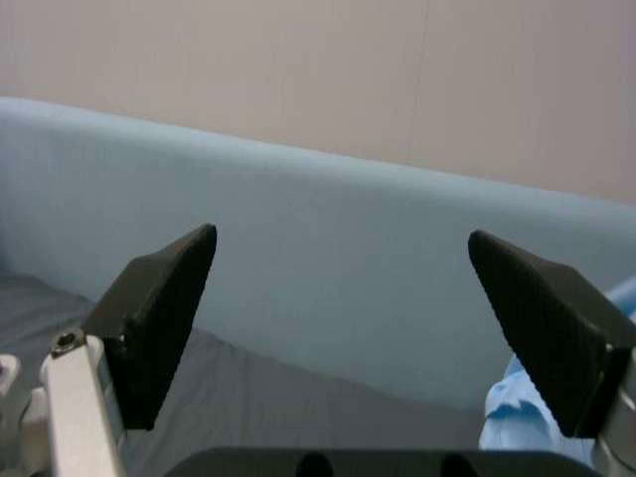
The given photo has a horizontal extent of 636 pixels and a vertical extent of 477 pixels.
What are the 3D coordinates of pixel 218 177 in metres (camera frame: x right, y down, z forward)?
(-0.140, -0.069, 0.467)

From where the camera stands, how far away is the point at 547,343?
0.294 feet

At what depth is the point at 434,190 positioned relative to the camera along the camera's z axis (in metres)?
0.405

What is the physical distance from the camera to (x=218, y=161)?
1.514ft

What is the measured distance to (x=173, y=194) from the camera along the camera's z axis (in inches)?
18.68

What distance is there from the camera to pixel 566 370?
0.083m

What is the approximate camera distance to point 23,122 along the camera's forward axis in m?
0.511

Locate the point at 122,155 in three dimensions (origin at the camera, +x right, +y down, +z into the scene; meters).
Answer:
(-0.287, -0.096, 0.481)

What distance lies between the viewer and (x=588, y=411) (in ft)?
0.255

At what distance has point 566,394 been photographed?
8.3 centimetres

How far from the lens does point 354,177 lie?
43.7 centimetres

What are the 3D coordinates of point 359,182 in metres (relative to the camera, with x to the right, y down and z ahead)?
(0.061, -0.059, 0.437)
